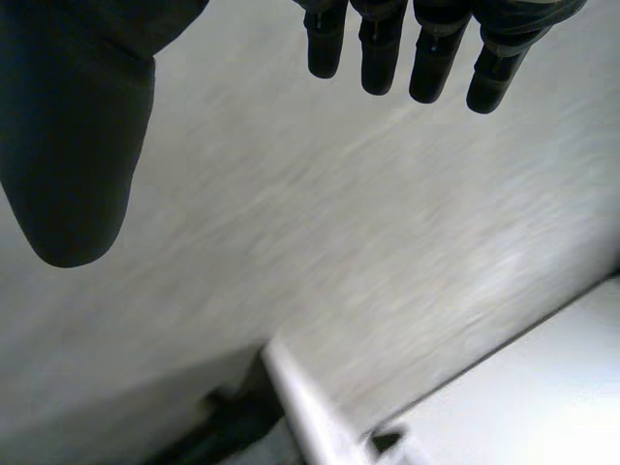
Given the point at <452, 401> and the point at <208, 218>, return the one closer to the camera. The point at <208, 218>.
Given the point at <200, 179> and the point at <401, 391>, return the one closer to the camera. The point at <200, 179>.
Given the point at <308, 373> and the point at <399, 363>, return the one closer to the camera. The point at <308, 373>.
